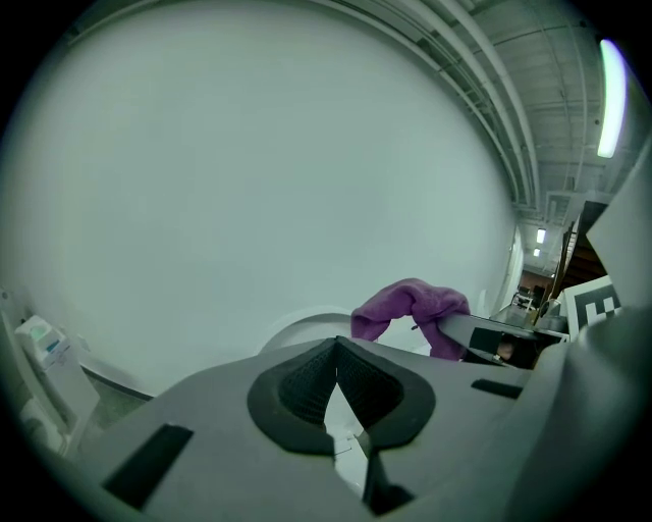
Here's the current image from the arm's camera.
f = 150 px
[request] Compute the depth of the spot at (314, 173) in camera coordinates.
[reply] 40.4 cm
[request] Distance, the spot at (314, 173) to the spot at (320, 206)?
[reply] 9.9 cm
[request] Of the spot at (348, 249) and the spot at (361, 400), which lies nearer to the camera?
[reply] the spot at (361, 400)
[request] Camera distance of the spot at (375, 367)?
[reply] 6.7 cm
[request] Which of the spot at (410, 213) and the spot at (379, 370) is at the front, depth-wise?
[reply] the spot at (379, 370)
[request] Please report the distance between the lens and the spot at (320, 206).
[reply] 41.3 cm
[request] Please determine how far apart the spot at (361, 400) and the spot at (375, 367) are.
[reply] 3.6 cm
